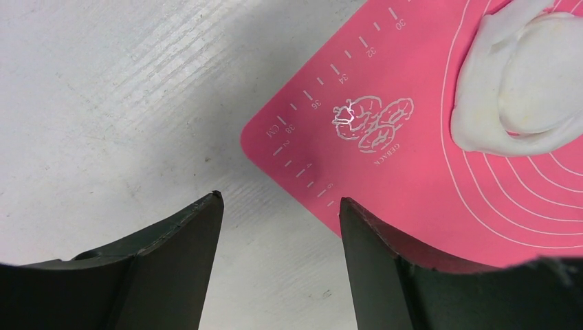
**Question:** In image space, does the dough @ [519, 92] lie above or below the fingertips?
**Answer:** above

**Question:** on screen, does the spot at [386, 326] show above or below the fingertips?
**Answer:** below

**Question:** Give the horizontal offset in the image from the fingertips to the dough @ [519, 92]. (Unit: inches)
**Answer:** right by 5.0in

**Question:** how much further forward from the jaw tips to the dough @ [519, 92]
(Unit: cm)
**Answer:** about 5.2cm

